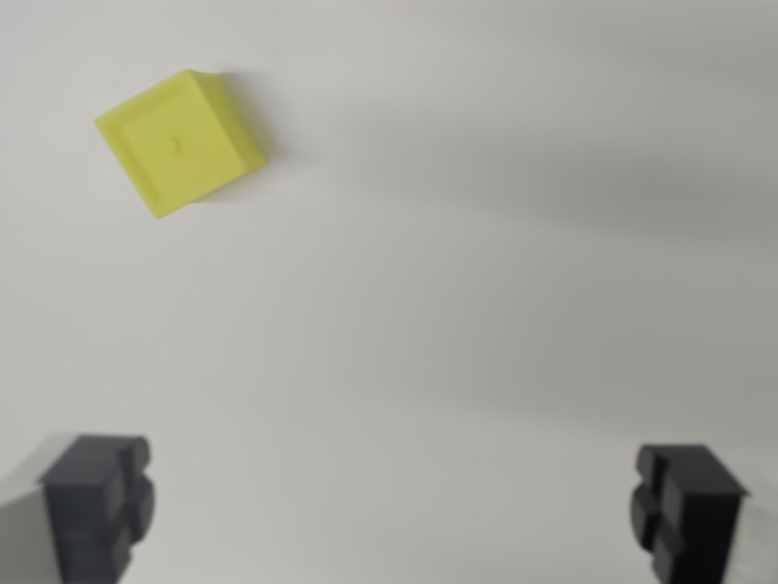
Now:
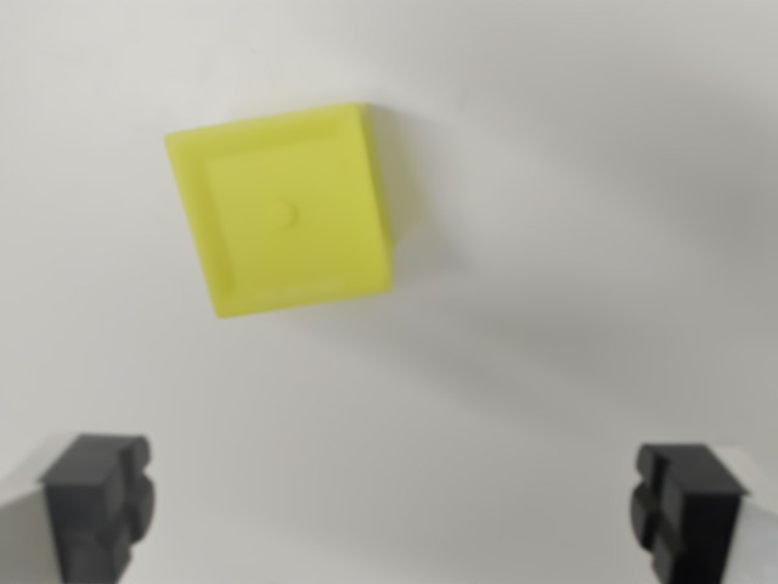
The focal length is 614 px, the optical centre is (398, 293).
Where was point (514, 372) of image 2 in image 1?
[373, 221]
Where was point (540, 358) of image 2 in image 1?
[386, 207]
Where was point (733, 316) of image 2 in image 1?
[499, 141]
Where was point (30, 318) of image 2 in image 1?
[63, 273]
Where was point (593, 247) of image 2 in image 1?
[392, 123]
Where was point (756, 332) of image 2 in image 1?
[518, 147]
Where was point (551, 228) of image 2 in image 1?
[361, 118]
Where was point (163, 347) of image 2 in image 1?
[148, 269]
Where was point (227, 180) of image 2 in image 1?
[136, 135]
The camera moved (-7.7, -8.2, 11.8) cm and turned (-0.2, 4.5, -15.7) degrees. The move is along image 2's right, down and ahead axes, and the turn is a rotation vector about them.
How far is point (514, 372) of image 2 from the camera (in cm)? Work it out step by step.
Same point in image 1: (373, 221)
Lens distortion: small
Corrected for the turn = (373, 221) rotated by (0.2, -4.5, 15.7) degrees = (346, 208)
Disparity in x = 346 - 514 = -168 px
Pixels from centre = 346 - 398 = -52 px
Depth = (focal length · move right - pixels from centre · move ahead) / disparity = (614 · (-7.7) - (-52) · 11.8) / (-168) = (-4727.8 - (-613.6)) / (-168) = -4114.2 / (-168) = 24.5 cm
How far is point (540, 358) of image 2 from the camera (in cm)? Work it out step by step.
Same point in image 1: (386, 207)
Lens distortion: small
Corrected for the turn = (386, 207) rotated by (0.2, -4.5, 15.7) degrees = (362, 198)
Disparity in x = 362 - 540 = -178 px
Pixels from centre = 362 - 398 = -36 px
Depth = (focal length · move right - pixels from centre · move ahead) / disparity = (614 · (-7.7) - (-36) · 11.8) / (-178) = (-4727.8 - (-424.8)) / (-178) = -4303 / (-178) = 24.2 cm
